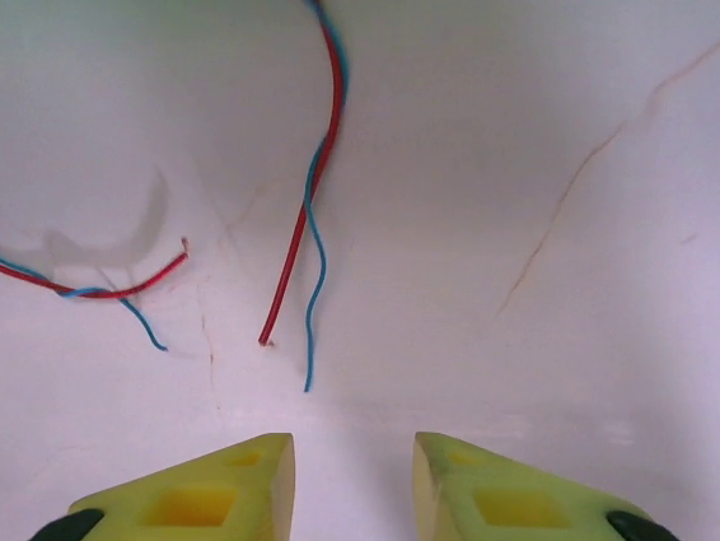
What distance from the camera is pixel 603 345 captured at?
178mm

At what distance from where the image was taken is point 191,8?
19.0 cm

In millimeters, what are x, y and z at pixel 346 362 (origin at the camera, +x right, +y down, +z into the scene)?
(-5, 37, 200)

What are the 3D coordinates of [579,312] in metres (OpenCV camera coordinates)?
(0.077, 0.015, 0.178)

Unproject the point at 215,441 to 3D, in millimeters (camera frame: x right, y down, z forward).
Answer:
(-65, 77, 221)

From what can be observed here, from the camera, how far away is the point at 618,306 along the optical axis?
0.174 m

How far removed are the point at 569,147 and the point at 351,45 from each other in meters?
0.084

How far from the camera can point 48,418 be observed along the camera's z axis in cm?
24.1

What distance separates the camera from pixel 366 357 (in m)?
0.198

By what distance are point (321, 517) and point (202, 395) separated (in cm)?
7.5

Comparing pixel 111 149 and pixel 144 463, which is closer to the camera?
pixel 111 149

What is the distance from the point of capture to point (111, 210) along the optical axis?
8.38 inches

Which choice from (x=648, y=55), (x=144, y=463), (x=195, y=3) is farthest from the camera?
(x=144, y=463)

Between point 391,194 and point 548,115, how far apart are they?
59 mm

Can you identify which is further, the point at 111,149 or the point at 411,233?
the point at 111,149

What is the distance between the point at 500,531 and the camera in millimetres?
61

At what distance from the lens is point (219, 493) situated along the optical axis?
71 mm

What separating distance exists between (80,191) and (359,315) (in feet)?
0.438

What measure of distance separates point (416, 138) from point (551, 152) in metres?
0.046

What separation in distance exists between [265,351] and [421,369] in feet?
0.214

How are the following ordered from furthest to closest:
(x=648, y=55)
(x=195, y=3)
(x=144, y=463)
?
1. (x=144, y=463)
2. (x=195, y=3)
3. (x=648, y=55)

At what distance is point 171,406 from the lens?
223 millimetres

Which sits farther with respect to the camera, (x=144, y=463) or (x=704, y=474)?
(x=144, y=463)
